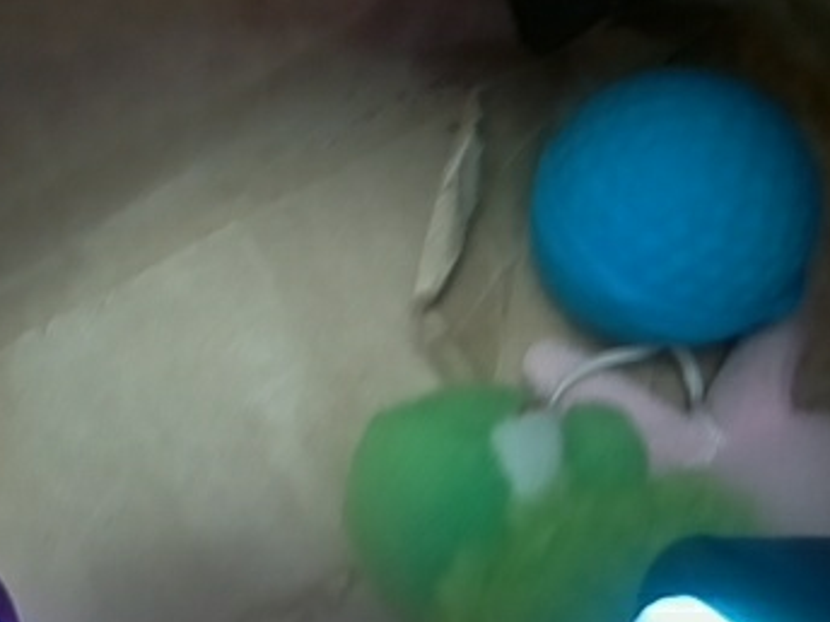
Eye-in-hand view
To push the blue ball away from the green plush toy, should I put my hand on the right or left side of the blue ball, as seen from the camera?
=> left
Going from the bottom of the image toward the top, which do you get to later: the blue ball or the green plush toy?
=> the blue ball
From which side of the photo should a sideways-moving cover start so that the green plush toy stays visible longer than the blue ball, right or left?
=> right
